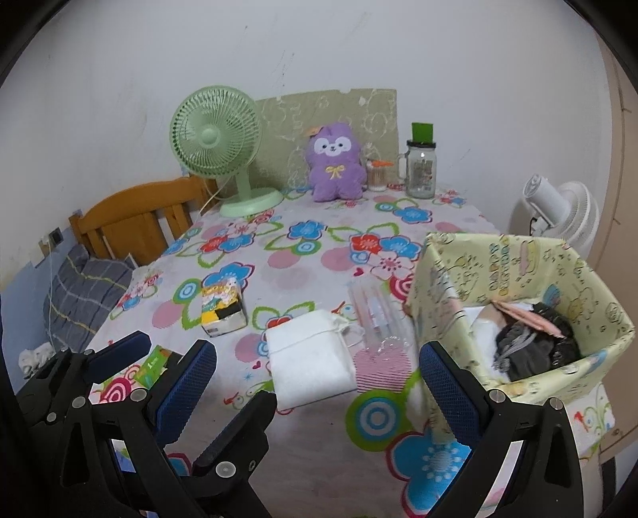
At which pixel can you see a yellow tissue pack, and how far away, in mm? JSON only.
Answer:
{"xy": [221, 310], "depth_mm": 268}

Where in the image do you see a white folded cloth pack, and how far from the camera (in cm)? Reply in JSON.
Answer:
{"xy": [308, 358], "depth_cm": 20.3}

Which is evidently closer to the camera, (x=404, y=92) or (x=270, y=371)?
(x=270, y=371)

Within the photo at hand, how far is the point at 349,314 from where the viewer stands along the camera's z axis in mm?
274

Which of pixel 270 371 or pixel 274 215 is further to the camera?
pixel 274 215

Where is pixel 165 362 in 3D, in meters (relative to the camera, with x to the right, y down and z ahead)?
(-0.158, 0.093, 0.209)

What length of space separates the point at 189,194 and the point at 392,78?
707mm

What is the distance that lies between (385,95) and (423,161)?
0.233 metres

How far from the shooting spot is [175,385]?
0.072 meters

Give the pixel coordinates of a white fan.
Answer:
(559,215)

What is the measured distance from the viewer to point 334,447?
0.156m

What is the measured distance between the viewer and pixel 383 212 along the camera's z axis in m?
0.491

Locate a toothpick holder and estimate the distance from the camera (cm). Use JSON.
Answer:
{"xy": [376, 175], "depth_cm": 58.2}

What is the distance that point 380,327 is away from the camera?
8.95 inches

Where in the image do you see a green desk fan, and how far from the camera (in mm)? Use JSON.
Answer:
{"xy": [223, 143], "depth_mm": 430}

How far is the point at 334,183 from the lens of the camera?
0.549 meters

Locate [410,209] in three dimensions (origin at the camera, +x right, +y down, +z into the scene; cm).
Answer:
(20.2, -13.8, 49.4)

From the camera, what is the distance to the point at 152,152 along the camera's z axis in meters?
0.638

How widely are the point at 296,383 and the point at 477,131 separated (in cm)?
78.7

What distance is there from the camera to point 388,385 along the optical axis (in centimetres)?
19.6

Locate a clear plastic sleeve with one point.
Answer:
(378,318)

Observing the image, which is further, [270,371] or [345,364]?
[270,371]

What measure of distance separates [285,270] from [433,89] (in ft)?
2.085
